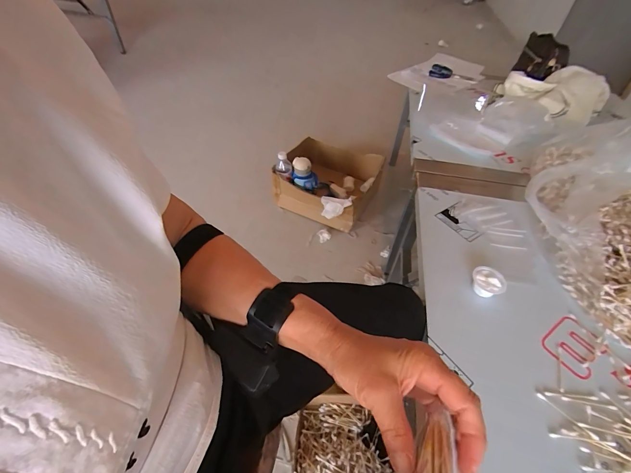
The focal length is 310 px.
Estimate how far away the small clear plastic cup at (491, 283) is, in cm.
53.6
